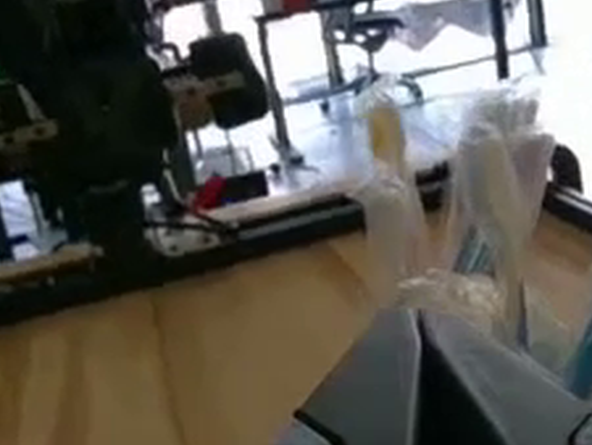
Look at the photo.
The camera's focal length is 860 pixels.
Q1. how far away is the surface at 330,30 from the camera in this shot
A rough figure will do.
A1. 421 cm

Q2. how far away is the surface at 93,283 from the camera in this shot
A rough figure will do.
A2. 74 cm

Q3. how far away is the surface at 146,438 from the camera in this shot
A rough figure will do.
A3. 52 cm

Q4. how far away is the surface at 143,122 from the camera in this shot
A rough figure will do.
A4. 57 cm

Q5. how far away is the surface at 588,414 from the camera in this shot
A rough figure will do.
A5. 7 cm

